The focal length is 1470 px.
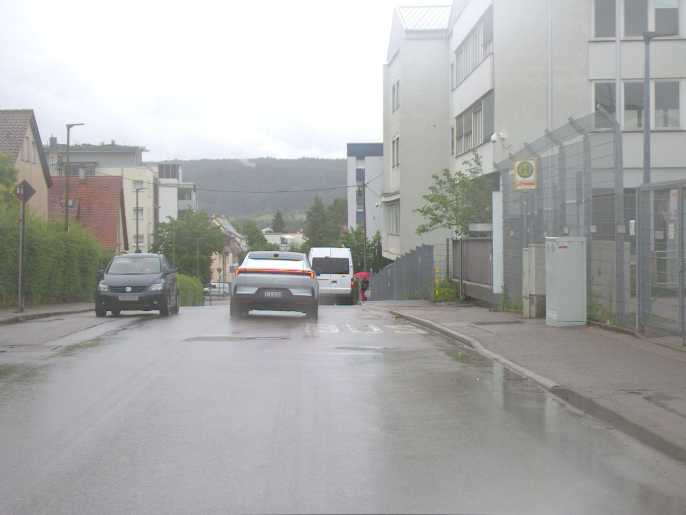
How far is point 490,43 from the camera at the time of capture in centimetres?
6551

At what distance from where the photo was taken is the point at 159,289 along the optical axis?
35605 mm

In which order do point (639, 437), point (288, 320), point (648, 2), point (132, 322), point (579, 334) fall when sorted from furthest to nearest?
point (648, 2)
point (132, 322)
point (288, 320)
point (579, 334)
point (639, 437)

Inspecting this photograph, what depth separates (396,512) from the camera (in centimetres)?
838

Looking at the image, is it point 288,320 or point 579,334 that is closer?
point 579,334

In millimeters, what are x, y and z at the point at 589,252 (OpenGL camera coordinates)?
(4143, 88, -24613)

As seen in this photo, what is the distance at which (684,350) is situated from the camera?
748 inches

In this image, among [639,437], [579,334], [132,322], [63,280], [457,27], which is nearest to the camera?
[639,437]

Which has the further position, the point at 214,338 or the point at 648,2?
the point at 648,2

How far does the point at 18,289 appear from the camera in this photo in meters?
39.5

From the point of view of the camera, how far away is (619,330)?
76.1ft

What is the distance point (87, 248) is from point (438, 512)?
43483 mm

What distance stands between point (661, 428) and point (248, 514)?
14.4ft

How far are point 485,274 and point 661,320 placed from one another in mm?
30172

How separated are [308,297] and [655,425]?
67.1 feet

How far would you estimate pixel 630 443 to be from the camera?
1153 centimetres

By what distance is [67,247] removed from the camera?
47155mm

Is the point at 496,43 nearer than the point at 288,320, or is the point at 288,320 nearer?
the point at 288,320

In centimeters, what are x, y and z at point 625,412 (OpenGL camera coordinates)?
(240, -131, -1246)

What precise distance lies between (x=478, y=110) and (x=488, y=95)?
19.3ft

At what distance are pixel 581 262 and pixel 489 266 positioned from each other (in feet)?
84.6

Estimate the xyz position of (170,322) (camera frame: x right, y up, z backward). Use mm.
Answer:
(-4188, -1579, -35763)

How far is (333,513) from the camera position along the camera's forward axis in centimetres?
826
